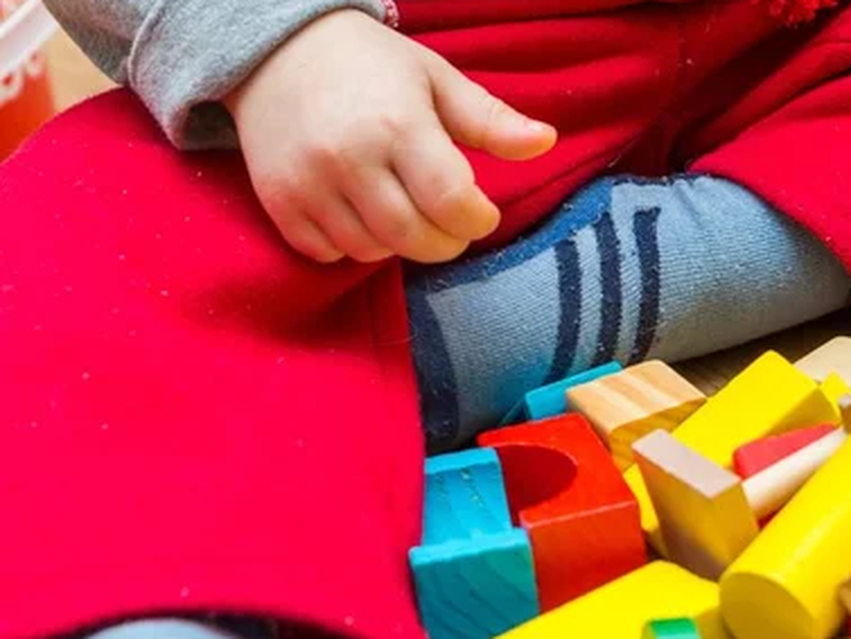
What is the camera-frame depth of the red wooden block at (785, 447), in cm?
81.1
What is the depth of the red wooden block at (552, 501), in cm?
78.9
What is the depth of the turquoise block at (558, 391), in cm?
87.8
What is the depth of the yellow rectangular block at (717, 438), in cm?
83.2
